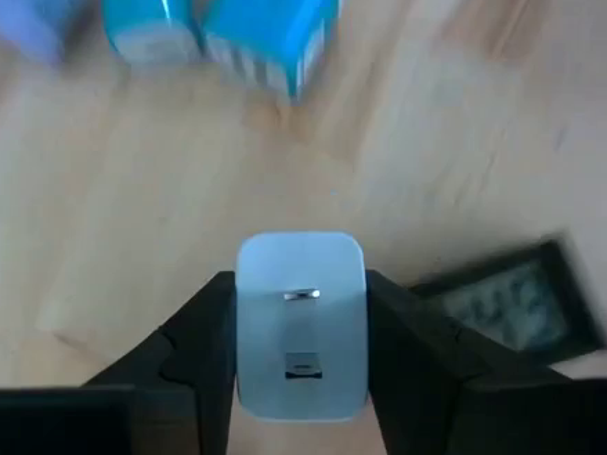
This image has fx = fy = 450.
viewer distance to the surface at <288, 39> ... 13.3 cm
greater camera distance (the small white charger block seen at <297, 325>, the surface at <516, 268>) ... the surface at <516, 268>
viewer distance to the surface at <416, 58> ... 16.2 cm
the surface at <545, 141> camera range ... 15.7 cm
